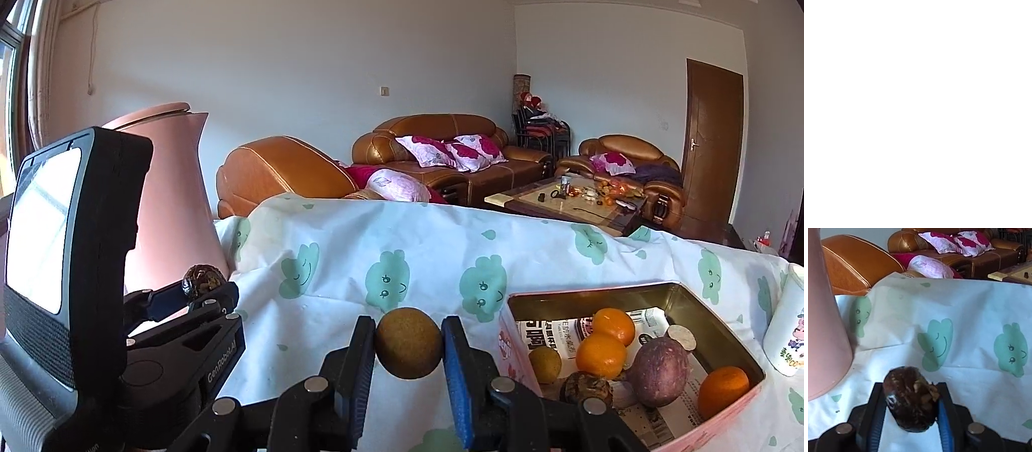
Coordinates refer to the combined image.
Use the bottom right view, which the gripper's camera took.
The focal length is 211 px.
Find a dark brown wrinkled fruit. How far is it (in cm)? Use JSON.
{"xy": [910, 398], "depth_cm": 9.7}
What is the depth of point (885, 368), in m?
0.21
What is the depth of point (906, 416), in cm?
9.6
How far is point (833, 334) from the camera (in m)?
0.22
